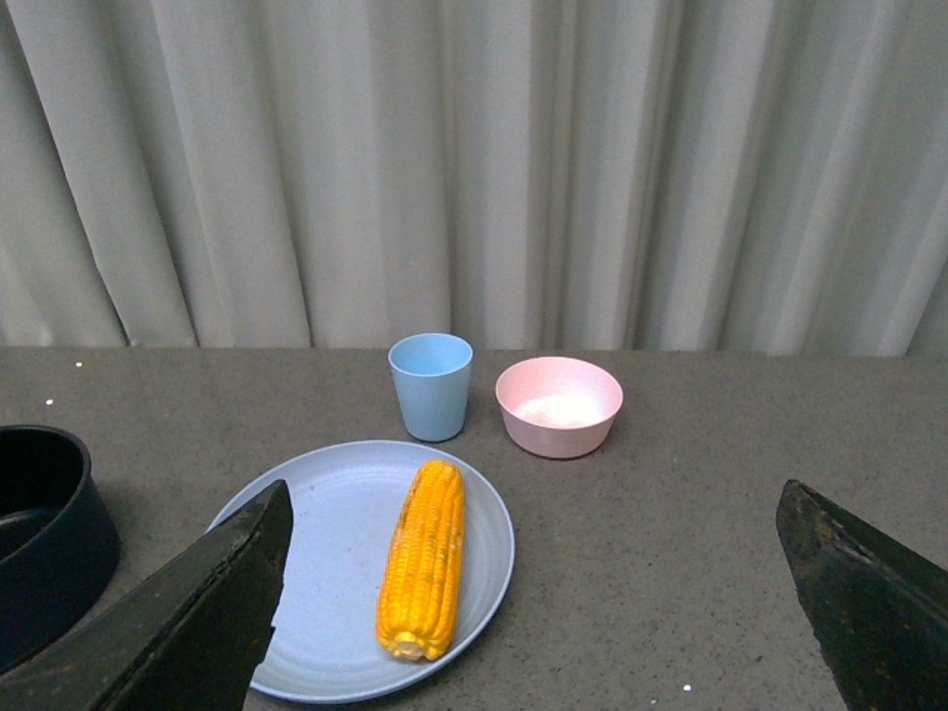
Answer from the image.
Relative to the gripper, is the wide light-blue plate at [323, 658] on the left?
yes
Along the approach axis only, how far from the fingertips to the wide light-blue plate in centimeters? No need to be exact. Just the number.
15
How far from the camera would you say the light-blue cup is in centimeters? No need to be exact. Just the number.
53
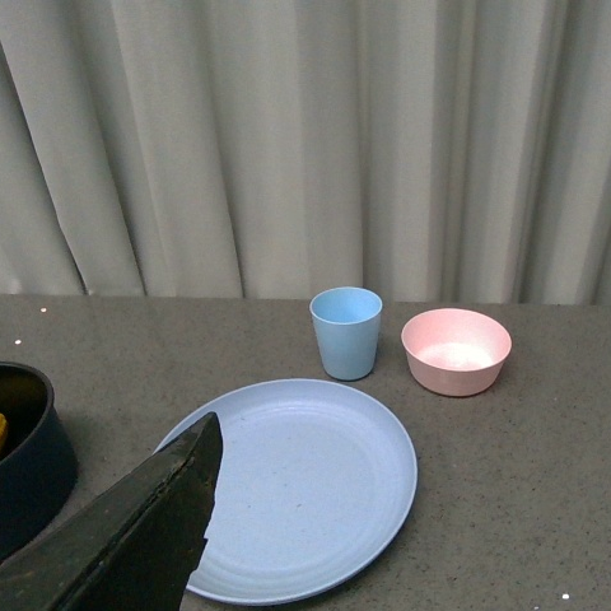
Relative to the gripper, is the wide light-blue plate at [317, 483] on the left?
yes
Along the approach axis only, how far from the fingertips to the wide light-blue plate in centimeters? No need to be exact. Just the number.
22
